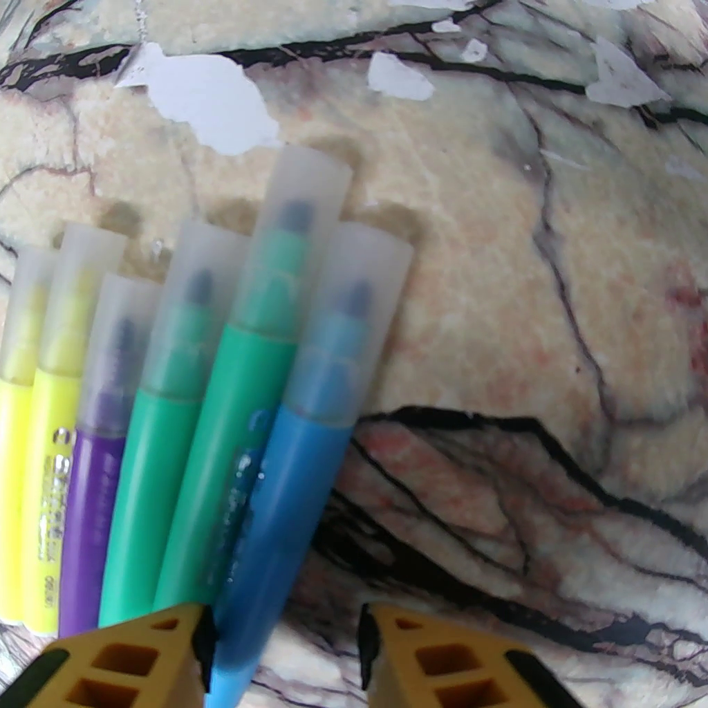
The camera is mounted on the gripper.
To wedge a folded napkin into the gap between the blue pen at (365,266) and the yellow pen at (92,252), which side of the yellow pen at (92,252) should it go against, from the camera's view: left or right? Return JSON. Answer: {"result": "right"}
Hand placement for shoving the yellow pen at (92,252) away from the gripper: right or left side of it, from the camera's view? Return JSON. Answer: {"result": "right"}
